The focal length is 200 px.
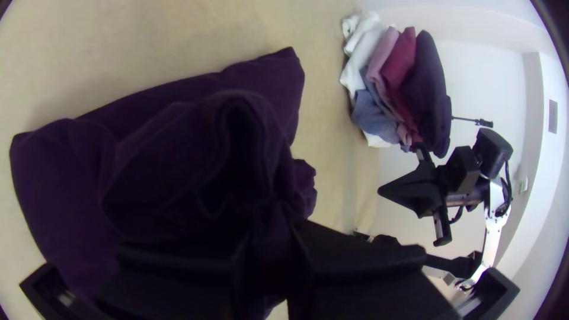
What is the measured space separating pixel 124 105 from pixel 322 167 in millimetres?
305

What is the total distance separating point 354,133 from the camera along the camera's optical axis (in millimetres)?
436

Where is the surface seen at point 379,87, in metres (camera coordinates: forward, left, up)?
(0.331, -0.207, 0.146)

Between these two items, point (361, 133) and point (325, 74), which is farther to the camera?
point (361, 133)

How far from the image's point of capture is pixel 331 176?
37.7 cm

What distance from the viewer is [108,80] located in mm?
114

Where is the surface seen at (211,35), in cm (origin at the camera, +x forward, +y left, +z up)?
(17.2, 5.9, 13.1)

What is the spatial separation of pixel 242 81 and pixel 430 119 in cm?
38.3

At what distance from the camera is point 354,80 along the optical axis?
1.163ft

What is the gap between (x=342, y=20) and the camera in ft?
1.18

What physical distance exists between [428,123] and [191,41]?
0.45 m

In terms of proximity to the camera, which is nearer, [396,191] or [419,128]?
[396,191]

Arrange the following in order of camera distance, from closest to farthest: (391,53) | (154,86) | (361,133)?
(154,86), (391,53), (361,133)

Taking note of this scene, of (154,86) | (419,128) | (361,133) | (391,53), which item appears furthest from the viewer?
(361,133)

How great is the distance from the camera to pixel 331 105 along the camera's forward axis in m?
0.35

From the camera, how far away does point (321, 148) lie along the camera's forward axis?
0.34 m

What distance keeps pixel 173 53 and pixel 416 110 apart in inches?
16.42

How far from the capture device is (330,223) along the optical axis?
40.6cm

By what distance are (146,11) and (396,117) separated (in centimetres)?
47.8

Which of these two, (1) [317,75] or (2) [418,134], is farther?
(2) [418,134]

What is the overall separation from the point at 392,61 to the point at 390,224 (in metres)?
0.73

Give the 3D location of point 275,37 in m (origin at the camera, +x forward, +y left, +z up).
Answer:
(0.231, -0.007, 0.166)

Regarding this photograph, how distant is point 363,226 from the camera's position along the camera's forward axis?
602mm
